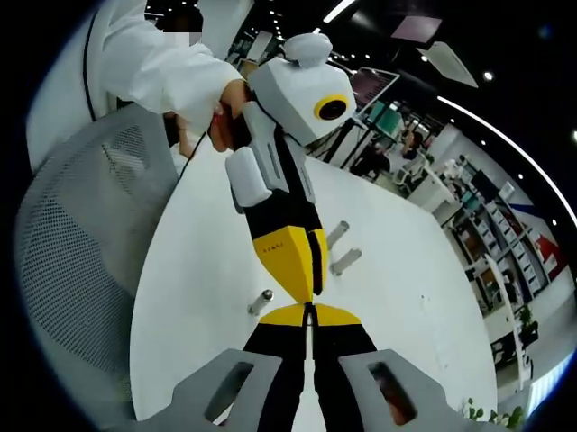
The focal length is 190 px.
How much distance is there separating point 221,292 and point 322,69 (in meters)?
0.261

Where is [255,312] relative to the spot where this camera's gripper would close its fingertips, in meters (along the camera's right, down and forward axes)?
(-0.060, 0.054, 0.090)

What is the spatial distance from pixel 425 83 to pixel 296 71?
2044mm

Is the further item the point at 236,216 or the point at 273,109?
the point at 236,216

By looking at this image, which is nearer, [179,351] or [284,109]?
[284,109]

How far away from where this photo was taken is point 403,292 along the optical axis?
1.247 feet

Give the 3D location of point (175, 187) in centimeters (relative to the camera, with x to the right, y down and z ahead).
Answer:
(-23.4, -6.1, 30.1)

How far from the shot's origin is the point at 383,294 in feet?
1.145

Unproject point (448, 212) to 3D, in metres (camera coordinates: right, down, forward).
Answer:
(3.018, -0.151, 3.048)

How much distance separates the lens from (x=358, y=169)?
2.349 metres

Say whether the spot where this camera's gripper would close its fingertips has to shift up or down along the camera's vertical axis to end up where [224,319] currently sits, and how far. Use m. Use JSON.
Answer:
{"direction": "down", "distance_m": 0.061}

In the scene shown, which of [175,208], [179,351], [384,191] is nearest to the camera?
[179,351]

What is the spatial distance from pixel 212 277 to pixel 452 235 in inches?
186.07

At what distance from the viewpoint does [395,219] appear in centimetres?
61.3

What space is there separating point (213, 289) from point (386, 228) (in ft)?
1.617

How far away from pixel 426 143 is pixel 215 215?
19.896 ft

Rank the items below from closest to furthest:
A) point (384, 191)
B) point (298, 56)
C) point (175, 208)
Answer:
point (298, 56) < point (175, 208) < point (384, 191)

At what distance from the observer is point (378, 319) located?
0.983ft

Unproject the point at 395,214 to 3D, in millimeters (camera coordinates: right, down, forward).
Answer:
(346, -20, 639)

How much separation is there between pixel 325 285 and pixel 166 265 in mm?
248

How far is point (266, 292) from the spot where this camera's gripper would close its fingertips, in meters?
0.076

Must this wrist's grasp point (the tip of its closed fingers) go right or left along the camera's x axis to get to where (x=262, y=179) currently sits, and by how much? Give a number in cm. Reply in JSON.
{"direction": "left", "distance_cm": 2.4}

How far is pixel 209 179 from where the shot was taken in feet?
1.136

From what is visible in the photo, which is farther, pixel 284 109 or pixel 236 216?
pixel 236 216

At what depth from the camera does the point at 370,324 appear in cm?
28.6

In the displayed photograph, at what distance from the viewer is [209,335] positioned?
0.178 m

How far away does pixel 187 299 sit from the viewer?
19.4cm
